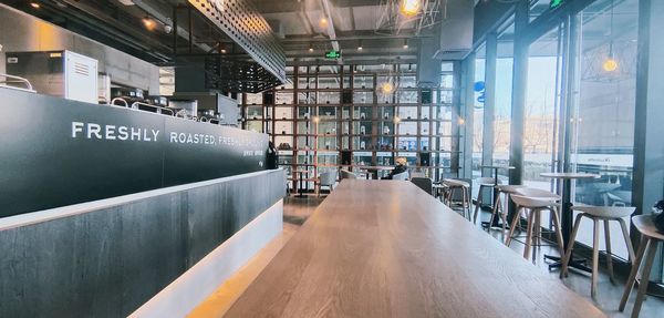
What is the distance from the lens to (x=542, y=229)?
5.11 metres

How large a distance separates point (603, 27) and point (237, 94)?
885cm

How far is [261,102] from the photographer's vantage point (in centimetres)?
1051

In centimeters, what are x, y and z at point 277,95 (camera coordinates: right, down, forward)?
(-175, -202, 1076)

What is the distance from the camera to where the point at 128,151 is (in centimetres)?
226

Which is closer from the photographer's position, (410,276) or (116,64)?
(410,276)

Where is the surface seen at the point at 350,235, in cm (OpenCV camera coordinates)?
(7, 30, 131)

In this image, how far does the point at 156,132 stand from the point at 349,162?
7.36 metres

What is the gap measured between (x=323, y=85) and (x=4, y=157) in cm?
1074

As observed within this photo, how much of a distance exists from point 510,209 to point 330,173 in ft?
13.3

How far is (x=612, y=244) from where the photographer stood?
154 inches

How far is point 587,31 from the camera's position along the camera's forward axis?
443 cm

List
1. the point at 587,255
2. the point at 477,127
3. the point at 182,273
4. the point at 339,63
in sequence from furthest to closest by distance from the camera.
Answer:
the point at 339,63
the point at 477,127
the point at 587,255
the point at 182,273

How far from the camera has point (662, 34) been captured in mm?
3146

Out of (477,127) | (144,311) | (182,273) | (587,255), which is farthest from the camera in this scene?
(477,127)

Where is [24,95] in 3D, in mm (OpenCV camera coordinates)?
(-1446, -297, 1584)

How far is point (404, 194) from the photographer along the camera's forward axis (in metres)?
2.54

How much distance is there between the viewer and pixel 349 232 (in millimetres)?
1358

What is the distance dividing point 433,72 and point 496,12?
176 centimetres

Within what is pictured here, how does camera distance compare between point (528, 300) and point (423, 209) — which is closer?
point (528, 300)

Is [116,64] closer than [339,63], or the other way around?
[116,64]

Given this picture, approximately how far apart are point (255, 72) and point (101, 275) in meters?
5.17

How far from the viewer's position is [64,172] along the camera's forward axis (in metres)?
1.80
